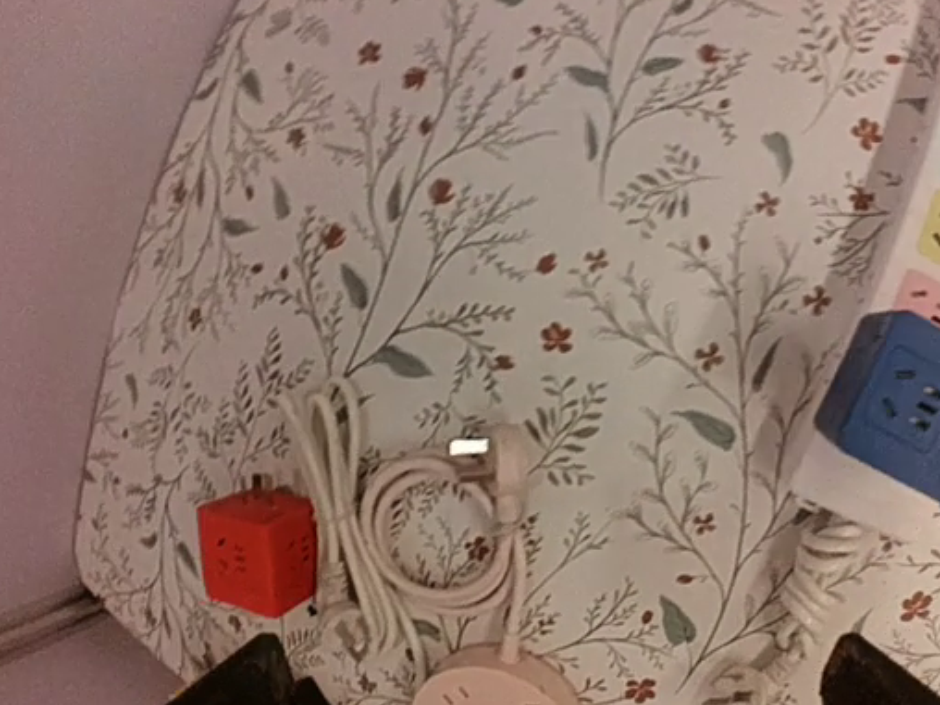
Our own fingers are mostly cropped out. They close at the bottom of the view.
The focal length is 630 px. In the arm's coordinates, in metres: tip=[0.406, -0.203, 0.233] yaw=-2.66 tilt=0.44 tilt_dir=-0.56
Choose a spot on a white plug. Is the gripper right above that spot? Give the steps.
White plug: pixel (507, 452)
Going straight down, the gripper lands at: (662, 435)
Error right in the picture ~ -0.072 m
Error up in the picture ~ -0.006 m
Picture right, in the arm's axes = (cos(yaw), sin(yaw)) = (cos(-2.66), sin(-2.66)) = (-0.886, -0.463)
Picture up, in the arm's axes = (-sin(yaw), cos(yaw)) = (0.463, -0.886)
Move = error right * picture right + error up * picture up = -0.072 * (-0.886, -0.463) + (-0.006) * (0.463, -0.886) = (0.061, 0.039) m
Target = tip + move = (0.406, -0.203) + (0.061, 0.039) = (0.467, -0.164) m
Length of the move = sqrt(0.061**2 + 0.039**2) = 0.072 m
Lined up (within 0.02 m)? 0.072 >= 0.02, so no
